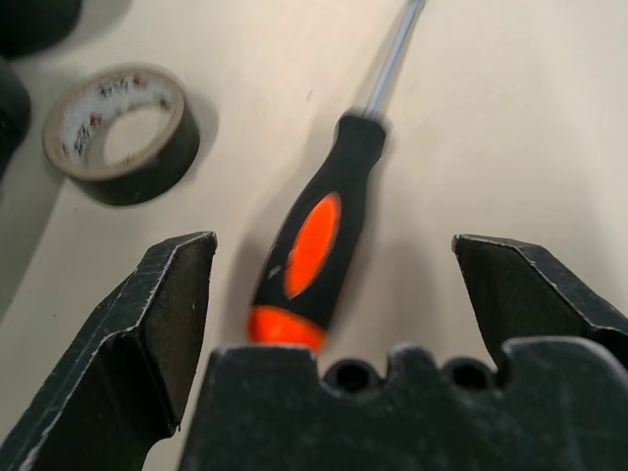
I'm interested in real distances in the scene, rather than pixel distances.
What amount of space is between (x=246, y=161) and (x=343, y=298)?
0.207 feet

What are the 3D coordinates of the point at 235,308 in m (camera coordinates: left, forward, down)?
(0.023, 0.119, 0.023)

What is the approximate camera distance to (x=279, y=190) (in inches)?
5.45

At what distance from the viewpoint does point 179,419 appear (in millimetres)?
68

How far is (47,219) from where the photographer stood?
0.139 meters

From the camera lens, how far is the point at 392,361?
57 mm

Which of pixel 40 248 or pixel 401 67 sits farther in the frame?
pixel 401 67

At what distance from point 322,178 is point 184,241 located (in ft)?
0.178

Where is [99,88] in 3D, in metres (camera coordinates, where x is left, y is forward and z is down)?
(0.077, 0.141, -0.053)

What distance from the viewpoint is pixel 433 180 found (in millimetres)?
138

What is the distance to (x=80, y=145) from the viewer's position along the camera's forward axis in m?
0.143

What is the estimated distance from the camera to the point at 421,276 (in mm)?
122

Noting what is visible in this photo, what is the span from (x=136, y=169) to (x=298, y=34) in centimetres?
9.6

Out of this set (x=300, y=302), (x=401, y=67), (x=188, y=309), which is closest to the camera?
(x=188, y=309)

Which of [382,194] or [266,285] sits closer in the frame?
[266,285]

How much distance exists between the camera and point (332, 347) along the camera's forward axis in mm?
113

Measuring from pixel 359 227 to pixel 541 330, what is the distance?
59mm

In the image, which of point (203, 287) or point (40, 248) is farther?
point (40, 248)

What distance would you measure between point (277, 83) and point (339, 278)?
93 mm

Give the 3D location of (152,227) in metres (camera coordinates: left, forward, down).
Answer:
(0.055, 0.135, -0.002)

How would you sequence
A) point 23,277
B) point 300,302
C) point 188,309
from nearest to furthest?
point 188,309
point 300,302
point 23,277

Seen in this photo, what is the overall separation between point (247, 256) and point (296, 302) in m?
0.030

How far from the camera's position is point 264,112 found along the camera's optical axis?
155 mm
